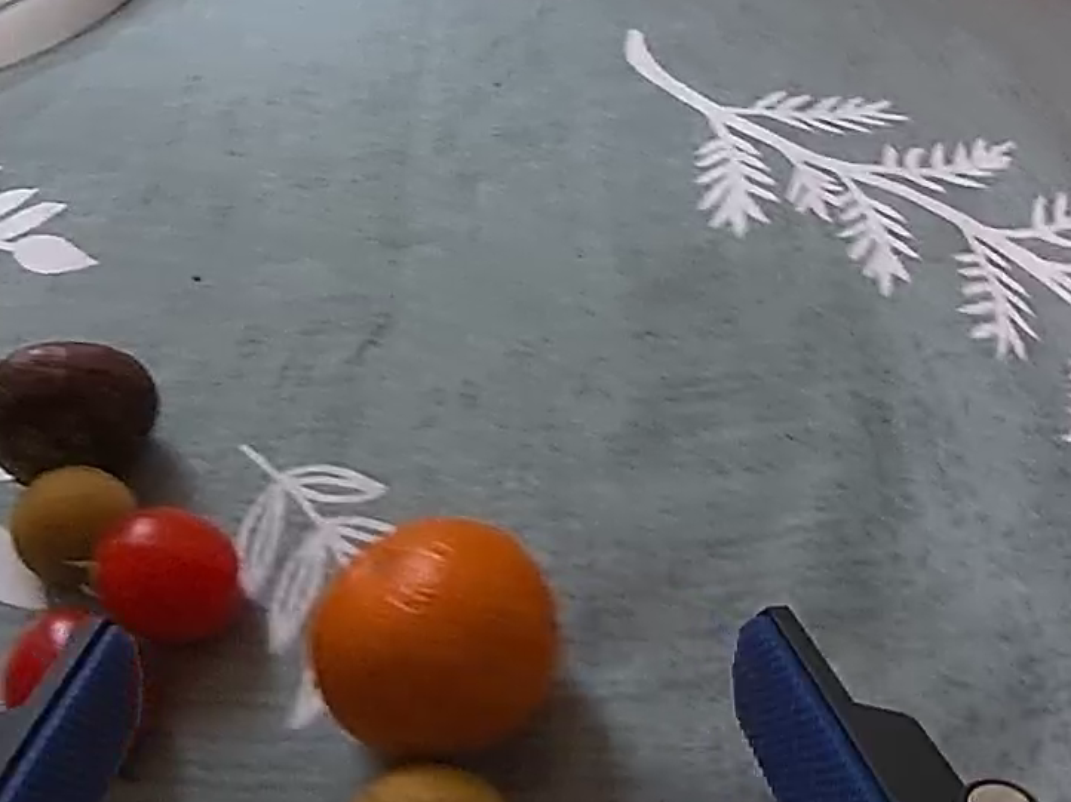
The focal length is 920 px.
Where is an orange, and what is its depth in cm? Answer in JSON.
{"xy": [432, 642], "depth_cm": 12.8}
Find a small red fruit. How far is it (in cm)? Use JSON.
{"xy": [160, 568], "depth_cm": 15.9}
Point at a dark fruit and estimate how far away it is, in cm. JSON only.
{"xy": [54, 408], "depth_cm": 18.3}
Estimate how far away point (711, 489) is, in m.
0.171
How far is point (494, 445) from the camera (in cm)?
19.0
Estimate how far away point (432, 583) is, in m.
0.133
